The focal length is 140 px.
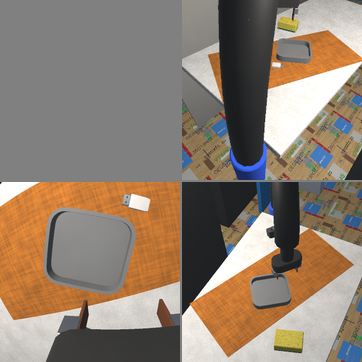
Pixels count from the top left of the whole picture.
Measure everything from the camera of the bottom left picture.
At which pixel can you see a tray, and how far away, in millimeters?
[88, 250], 243 millimeters

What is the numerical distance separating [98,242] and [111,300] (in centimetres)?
11.9

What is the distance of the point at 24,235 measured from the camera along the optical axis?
25.2cm

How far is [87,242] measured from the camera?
0.781ft

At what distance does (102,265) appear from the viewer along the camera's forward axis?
24.9 centimetres

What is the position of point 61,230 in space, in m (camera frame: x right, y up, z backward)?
(-0.050, 0.070, -0.237)

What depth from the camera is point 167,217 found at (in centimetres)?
20.5

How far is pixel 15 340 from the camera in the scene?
0.38 meters

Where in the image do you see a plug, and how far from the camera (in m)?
[136, 202], 0.198 m

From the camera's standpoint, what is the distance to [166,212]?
0.663 ft

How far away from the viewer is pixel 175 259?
22.7 cm

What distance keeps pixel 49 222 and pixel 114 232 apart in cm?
10.7

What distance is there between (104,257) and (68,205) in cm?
10.9

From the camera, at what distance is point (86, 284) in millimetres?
254

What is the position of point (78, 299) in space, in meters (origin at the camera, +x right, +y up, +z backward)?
(-0.023, -0.055, -0.283)

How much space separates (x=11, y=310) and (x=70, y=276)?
0.20m
